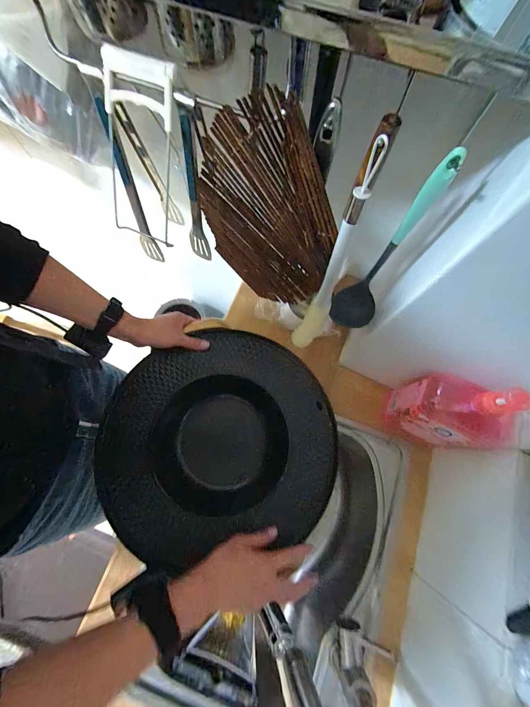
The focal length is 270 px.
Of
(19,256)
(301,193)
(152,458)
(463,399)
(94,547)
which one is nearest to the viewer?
(301,193)

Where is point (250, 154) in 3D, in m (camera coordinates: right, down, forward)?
(-0.016, -0.227, 0.311)

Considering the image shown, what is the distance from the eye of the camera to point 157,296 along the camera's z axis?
1.103 meters

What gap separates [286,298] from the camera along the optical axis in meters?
0.537

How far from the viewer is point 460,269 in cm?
50.8

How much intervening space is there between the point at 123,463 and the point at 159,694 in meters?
0.390

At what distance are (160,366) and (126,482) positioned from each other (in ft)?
0.674

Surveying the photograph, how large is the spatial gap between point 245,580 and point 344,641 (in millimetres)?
235

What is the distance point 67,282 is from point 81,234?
71.1 centimetres

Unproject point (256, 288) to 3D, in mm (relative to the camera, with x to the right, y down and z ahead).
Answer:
(-16, -128, 537)

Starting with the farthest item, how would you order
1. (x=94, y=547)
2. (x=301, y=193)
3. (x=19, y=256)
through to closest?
(x=94, y=547) > (x=19, y=256) > (x=301, y=193)

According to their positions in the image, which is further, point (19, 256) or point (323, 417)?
point (323, 417)

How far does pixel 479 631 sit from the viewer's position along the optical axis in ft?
1.232

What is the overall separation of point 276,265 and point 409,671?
2.339 feet

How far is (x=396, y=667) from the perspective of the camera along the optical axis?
479 millimetres

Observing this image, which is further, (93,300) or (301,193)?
(93,300)

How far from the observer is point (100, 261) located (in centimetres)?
100.3

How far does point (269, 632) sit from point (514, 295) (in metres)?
0.635

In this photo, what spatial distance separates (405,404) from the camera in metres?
0.525

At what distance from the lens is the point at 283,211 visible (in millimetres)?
365

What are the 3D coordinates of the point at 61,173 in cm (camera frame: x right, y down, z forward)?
(-60.3, -53.4, 81.3)

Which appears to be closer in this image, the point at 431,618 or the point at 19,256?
the point at 19,256

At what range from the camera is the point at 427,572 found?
51.4 centimetres
